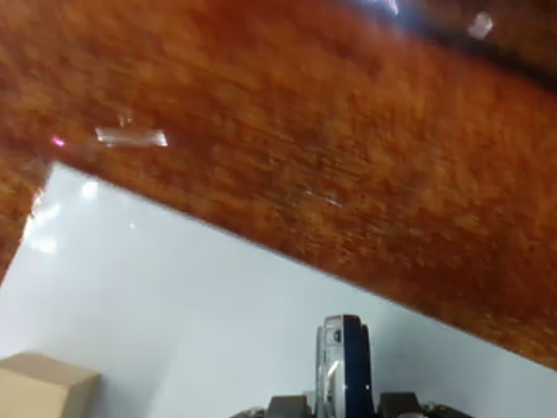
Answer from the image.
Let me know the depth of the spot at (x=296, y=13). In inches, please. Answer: Its depth is about 11.0 inches.
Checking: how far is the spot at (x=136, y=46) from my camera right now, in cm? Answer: It's about 28.5 centimeters away.
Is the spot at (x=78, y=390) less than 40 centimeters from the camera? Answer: yes
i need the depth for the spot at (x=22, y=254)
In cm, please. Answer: 28.6 centimeters from the camera.
